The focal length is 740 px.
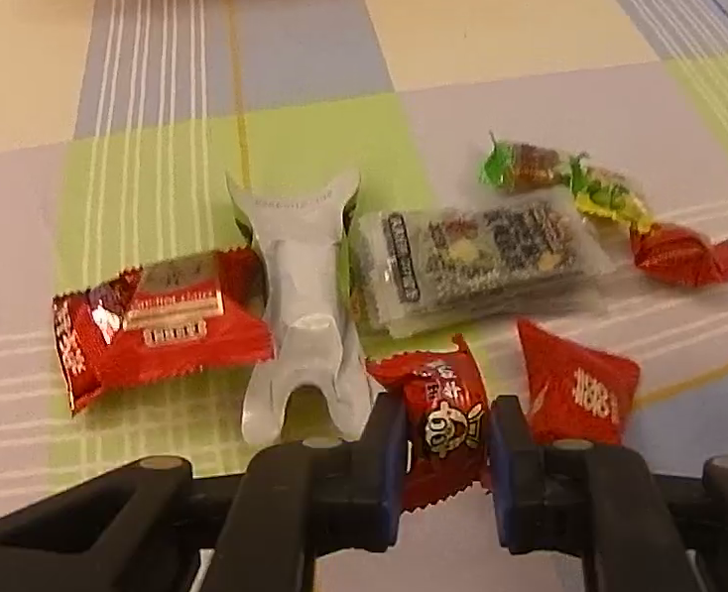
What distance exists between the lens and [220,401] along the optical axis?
241 mm

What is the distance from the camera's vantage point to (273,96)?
12.94 inches

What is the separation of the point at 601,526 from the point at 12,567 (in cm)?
6.5

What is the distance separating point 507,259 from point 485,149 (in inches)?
3.19

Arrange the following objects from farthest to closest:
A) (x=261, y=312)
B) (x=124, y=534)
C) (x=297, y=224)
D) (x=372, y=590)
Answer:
(x=297, y=224) > (x=261, y=312) > (x=372, y=590) > (x=124, y=534)

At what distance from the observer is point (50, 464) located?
0.735ft

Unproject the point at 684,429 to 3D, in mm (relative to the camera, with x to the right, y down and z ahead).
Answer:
(108, 48, 235)

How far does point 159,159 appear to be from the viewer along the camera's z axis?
304 mm

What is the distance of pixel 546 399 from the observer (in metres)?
0.213

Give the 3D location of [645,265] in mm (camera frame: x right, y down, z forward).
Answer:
(102, -10, 257)

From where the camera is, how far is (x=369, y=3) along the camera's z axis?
1.234ft

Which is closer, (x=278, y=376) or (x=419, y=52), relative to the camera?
(x=278, y=376)

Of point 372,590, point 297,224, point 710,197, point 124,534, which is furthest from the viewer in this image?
point 710,197

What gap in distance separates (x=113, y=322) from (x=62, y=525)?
151mm

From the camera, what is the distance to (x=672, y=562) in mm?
69

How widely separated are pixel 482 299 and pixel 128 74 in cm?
20.8

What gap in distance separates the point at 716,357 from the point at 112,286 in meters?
0.217

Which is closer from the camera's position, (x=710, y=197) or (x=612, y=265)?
(x=612, y=265)

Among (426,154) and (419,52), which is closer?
(426,154)

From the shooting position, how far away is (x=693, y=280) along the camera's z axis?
262 mm

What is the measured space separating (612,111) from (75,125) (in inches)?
9.90

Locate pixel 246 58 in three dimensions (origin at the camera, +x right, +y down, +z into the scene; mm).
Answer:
(-59, -114, 346)

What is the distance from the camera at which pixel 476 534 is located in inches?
8.42
